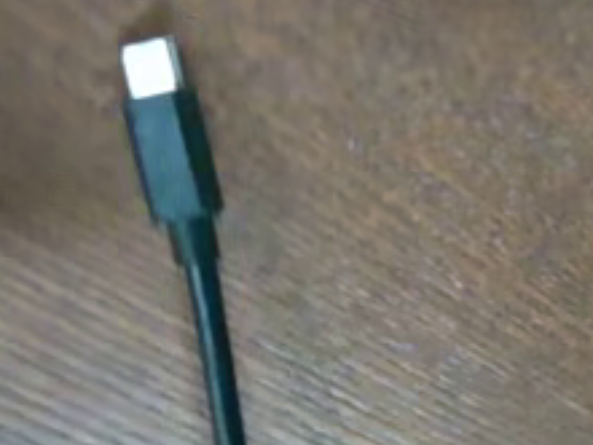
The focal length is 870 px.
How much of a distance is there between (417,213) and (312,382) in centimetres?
3.5

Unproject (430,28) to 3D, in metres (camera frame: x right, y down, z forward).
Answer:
(0.023, -0.033, 0.152)

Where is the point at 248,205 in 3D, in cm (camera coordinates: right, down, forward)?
(-0.7, -0.3, 14.8)

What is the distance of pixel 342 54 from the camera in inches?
5.88

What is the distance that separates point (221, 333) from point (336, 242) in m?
0.03

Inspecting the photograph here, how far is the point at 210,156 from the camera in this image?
0.459 ft

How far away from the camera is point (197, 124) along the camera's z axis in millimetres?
139

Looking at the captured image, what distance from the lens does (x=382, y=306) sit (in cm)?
15.6

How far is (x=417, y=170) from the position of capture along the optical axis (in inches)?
6.08

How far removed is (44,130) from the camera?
0.461ft

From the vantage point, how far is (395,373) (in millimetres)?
158

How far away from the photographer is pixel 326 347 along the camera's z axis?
0.506 feet

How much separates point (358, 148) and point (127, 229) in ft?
0.13

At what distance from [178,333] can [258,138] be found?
3.4cm

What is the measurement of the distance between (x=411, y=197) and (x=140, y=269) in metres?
0.05

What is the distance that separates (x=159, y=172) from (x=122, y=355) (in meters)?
0.03

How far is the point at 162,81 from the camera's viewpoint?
137mm

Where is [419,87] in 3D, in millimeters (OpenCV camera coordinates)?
(22, -23, 153)
